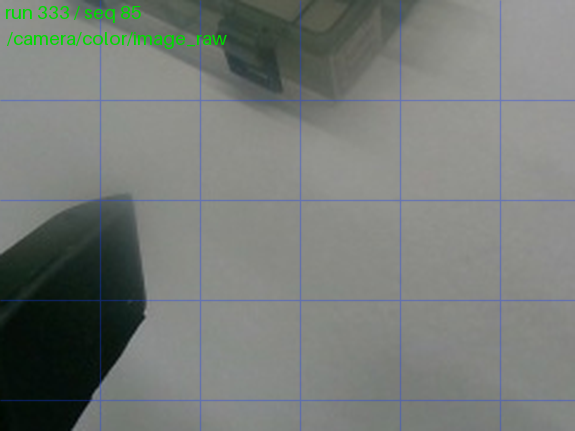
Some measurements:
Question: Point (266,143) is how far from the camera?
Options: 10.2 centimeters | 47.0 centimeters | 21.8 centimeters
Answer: 21.8 centimeters

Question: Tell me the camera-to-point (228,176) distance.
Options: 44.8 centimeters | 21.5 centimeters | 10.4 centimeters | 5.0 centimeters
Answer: 21.5 centimeters

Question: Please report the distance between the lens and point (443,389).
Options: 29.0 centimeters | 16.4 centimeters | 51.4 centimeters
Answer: 16.4 centimeters

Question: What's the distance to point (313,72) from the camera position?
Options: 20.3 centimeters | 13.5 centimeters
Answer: 20.3 centimeters

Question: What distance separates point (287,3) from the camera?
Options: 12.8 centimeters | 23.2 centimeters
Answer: 23.2 centimeters

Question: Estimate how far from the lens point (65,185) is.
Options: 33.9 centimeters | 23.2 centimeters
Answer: 23.2 centimeters

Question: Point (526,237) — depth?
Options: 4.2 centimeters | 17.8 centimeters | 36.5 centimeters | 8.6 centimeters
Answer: 17.8 centimeters

